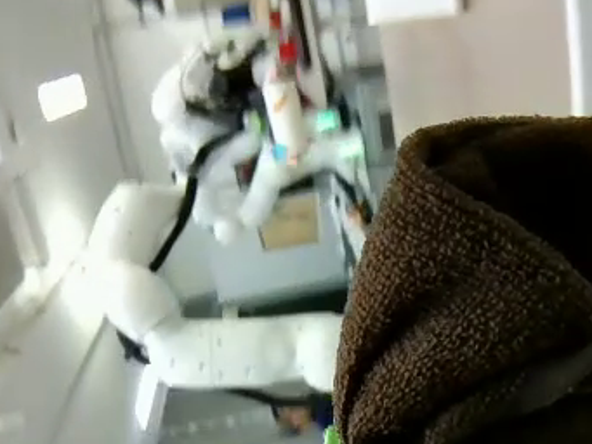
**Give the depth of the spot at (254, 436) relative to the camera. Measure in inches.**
179.7 in

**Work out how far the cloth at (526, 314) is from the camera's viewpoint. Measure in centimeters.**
10.1 cm

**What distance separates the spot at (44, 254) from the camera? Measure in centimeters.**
359.4 cm

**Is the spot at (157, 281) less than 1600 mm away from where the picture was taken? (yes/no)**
yes

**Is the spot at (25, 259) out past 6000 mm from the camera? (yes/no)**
no

